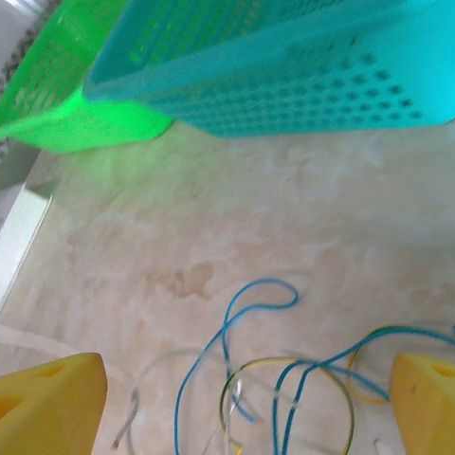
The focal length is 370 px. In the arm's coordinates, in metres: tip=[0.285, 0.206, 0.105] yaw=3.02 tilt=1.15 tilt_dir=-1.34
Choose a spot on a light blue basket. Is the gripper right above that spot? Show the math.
Light blue basket: pixel (228, 66)
Where the gripper would land: (385, 411)
Gap right in the picture ≈ -0.001 m
Gap up in the picture ≈ 0.117 m
Picture right, in the arm's axes = (cos(yaw), sin(yaw)) = (cos(3.02), sin(3.02)) = (-0.993, 0.121)
Picture up, in the arm's axes = (-sin(yaw), cos(yaw)) = (-0.121, -0.993)
Move = gap right * picture right + gap up * picture up = -0.001 * (-0.993, 0.121) + 0.117 * (-0.121, -0.993) = (-0.013, -0.116) m
Goal = tip + move = (0.285, 0.206) + (-0.013, -0.116) = (0.272, 0.090) m
Distance to move = sqrt((-0.013)^2 + (-0.116)^2) = 0.117 m
Lined up (within 0.02 m)? 0.117 >= 0.02, so no
